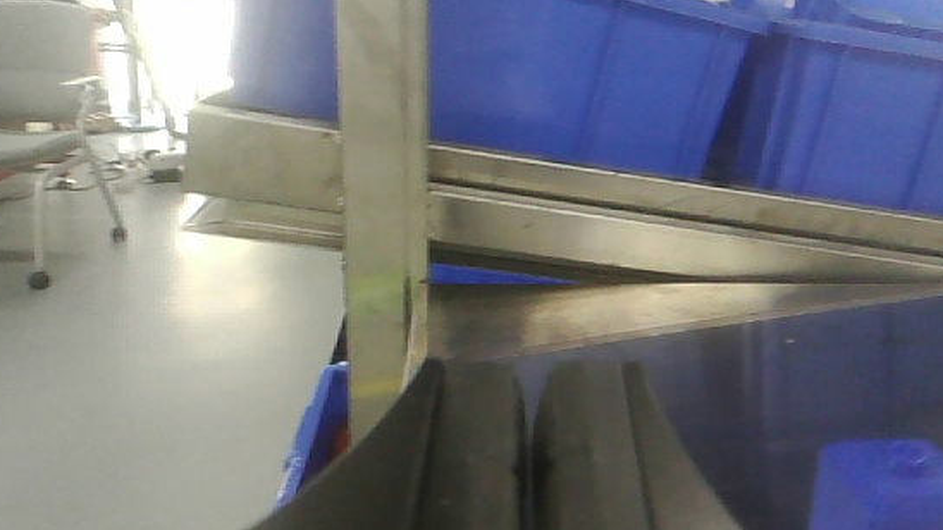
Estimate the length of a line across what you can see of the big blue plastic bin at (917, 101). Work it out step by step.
Physical span ≈ 14.7 cm
Edges: (901, 209), (927, 39)
Apparent span = √((927 - 901)² + (209 - 39)²) = 172 px
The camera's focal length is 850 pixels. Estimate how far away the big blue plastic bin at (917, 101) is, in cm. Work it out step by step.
Depth = focal length × physical span / apparent span = 850 × 14.7 / 172 = 72.6 cm
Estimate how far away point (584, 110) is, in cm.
75.4
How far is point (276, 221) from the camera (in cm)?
66.8
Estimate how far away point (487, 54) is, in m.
0.720
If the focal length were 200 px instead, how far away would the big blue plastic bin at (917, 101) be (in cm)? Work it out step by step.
Depth = focal length × physical span / apparent span = 200 × 14.7 / 172 = 17.1 cm
